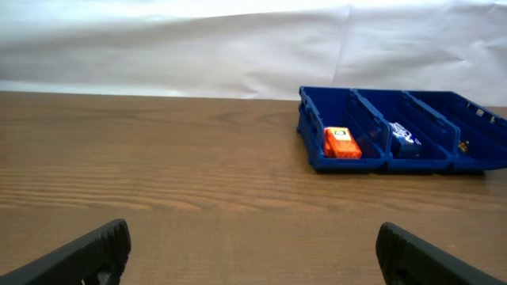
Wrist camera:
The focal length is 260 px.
**my fingertips and the tray at (397, 161), less than 64 centimeters apart?**
yes

